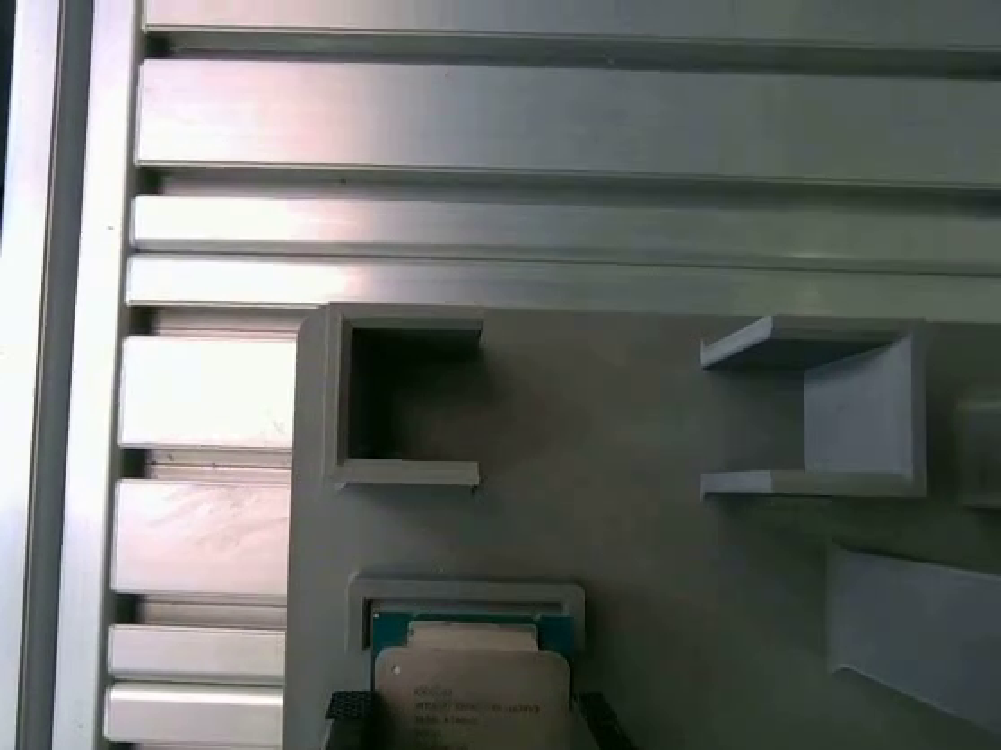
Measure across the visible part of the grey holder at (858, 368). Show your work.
Actual size: about 3.7 cm
Edge pixels: (813, 318), (813, 494)
Size in pixels = 494 - 318 = 176 px
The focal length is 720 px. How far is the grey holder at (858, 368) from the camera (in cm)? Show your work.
Distance = focal length * actual size / size in pixels = 720 * 3.7 / 176 = 15.1 cm
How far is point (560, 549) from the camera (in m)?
0.186
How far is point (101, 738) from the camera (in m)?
0.193
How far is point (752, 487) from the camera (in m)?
0.156
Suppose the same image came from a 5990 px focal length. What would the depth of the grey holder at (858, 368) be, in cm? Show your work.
Distance = focal length * actual size / size in pixels = 5990 * 3.7 / 176 = 125.9 cm
